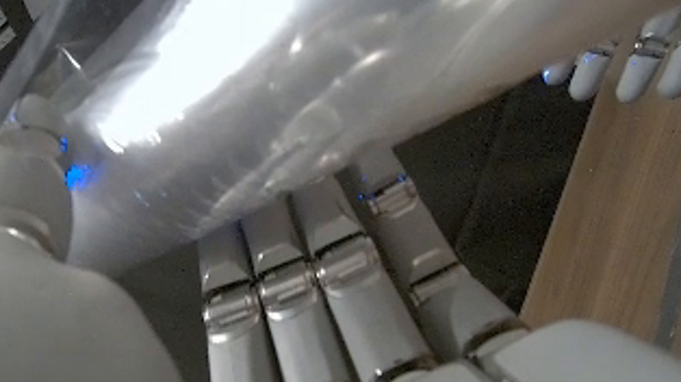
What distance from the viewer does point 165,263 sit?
58.1cm

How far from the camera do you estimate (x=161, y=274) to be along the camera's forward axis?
22.45 inches

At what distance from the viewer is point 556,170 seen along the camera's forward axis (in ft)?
2.43

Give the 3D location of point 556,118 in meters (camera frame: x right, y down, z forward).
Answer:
(0.305, -0.089, 0.802)

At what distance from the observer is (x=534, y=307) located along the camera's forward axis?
1.793ft

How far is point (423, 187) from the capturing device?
2.314 feet

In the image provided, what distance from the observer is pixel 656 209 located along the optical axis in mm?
397

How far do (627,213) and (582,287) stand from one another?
0.06 meters

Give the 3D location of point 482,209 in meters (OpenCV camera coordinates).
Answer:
(0.182, 0.028, 0.690)

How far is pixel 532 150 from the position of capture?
759 millimetres

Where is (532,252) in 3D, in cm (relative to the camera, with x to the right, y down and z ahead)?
(23.3, 7.7, 65.5)

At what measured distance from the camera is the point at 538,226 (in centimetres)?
67.9

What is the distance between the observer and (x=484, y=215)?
0.68 metres
